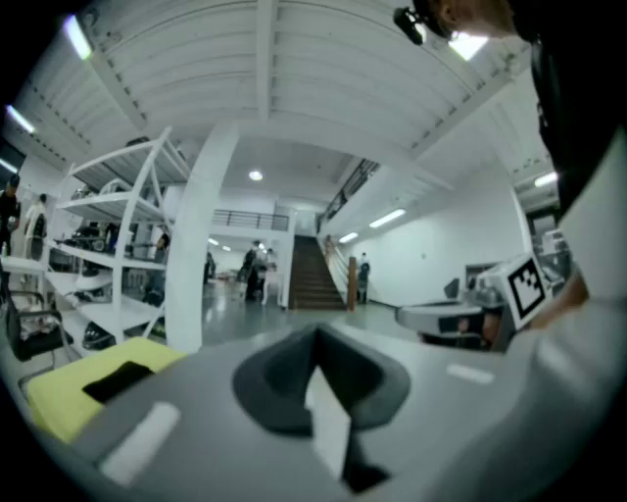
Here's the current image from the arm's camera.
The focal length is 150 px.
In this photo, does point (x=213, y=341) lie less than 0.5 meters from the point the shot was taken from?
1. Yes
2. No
2.
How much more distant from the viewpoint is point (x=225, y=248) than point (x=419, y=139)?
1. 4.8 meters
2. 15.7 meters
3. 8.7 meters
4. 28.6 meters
1.
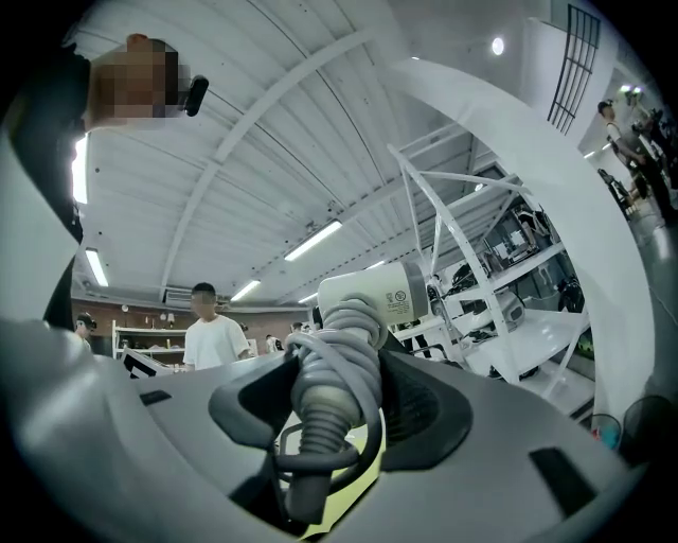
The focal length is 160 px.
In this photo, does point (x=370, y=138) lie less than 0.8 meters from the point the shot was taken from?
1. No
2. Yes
1.
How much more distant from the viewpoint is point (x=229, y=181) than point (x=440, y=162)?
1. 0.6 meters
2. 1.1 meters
1.
